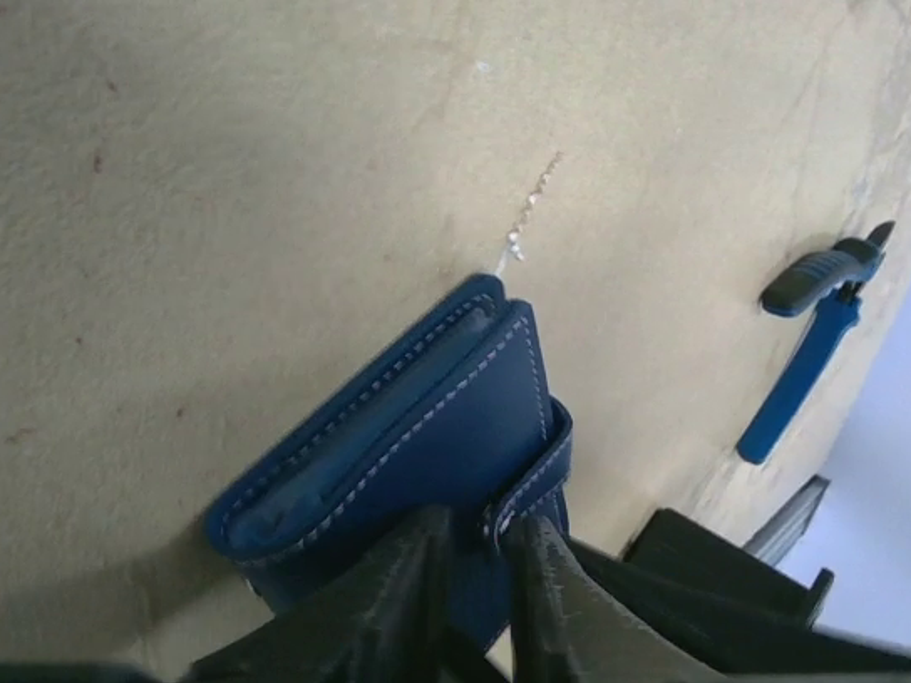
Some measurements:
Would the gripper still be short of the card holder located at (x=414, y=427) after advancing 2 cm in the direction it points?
Nope.
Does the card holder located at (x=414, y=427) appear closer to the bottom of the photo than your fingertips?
Nope.
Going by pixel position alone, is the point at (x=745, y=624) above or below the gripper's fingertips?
Below.
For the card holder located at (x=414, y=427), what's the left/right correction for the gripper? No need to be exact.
Left 1 cm.
